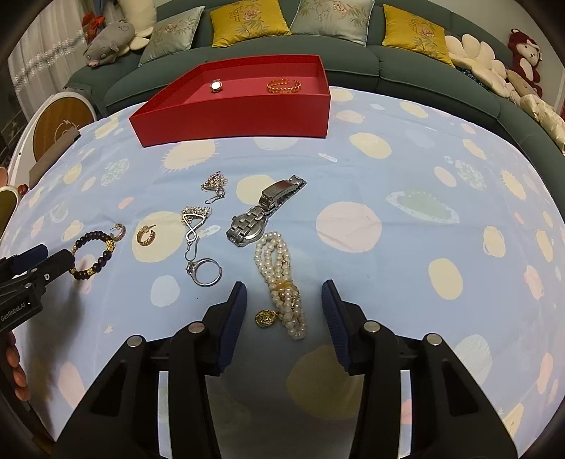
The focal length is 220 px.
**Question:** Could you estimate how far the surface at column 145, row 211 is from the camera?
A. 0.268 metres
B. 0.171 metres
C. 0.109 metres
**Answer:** B

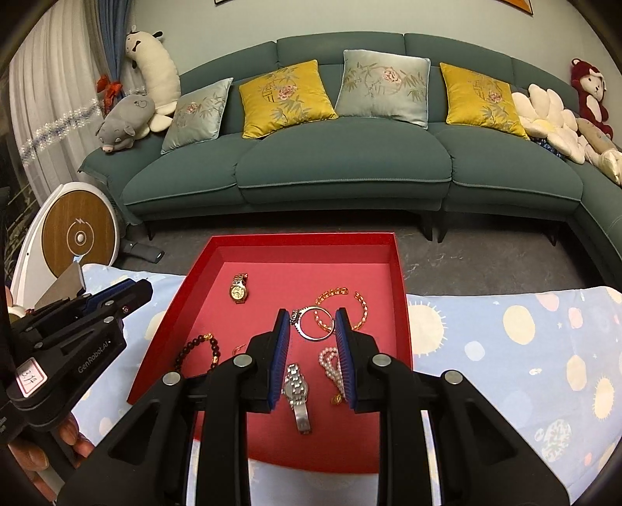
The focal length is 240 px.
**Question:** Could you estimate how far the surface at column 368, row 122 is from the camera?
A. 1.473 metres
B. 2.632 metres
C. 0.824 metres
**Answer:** C

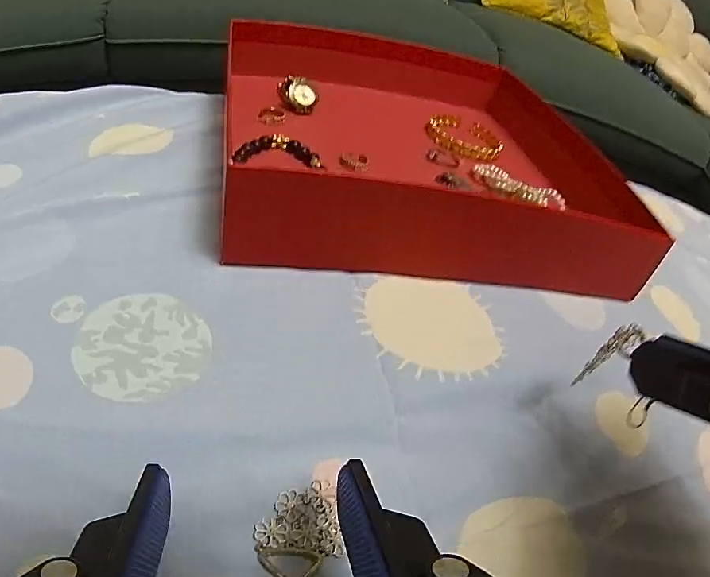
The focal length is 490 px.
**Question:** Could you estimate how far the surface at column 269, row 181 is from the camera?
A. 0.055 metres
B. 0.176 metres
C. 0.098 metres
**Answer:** B

